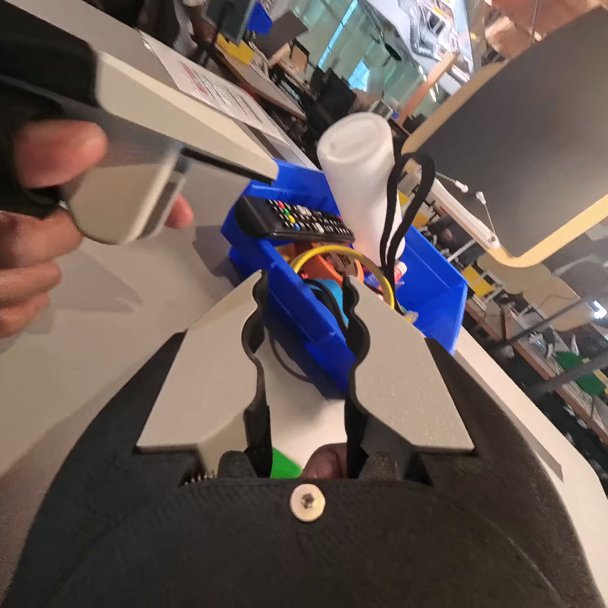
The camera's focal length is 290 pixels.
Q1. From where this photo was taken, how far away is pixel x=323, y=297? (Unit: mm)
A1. 247 millimeters

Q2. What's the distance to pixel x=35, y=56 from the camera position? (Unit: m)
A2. 0.078 meters

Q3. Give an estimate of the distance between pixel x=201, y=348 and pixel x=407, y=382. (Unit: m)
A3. 0.060 meters

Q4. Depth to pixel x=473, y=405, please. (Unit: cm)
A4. 7.2 centimeters

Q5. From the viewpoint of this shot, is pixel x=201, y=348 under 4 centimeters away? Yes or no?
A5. no

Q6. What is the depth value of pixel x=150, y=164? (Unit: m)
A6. 0.105 meters

